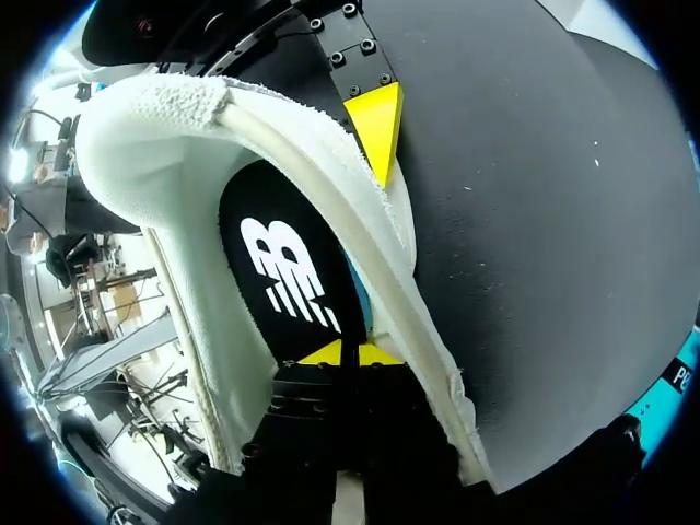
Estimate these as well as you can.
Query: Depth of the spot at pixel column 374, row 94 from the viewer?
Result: About 6.3 cm.
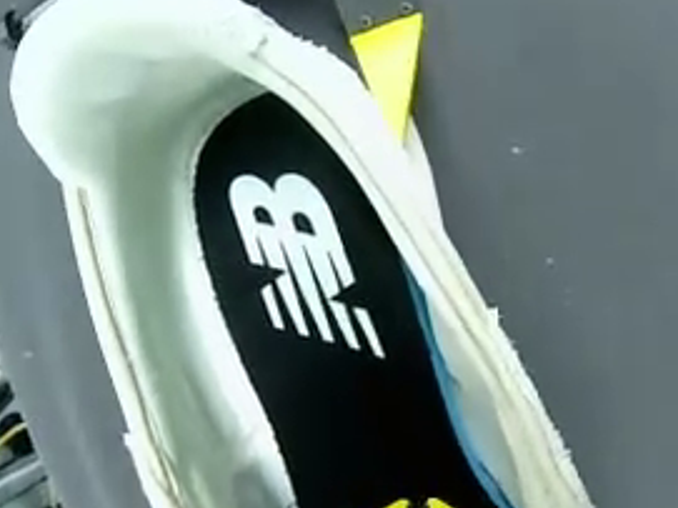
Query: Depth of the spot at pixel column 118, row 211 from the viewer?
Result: About 11.3 cm.
